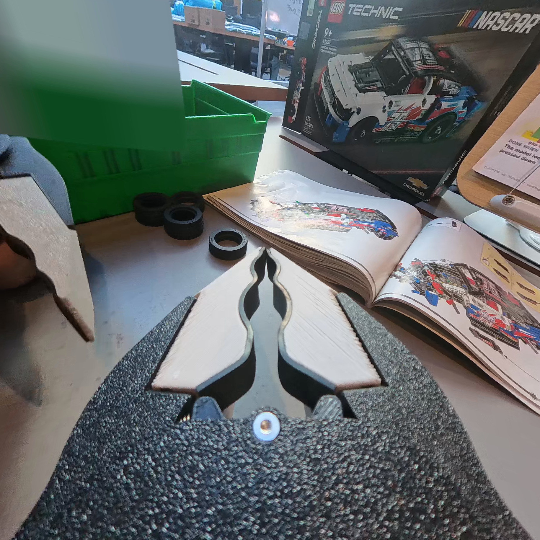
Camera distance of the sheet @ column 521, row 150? roughly 12.3 inches
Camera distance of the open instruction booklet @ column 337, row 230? roughly 11.0 inches
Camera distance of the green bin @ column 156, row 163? roughly 10.9 inches
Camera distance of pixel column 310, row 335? roughly 3.1 inches
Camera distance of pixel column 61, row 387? roughly 6.0 inches
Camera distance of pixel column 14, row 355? roughly 6.4 inches
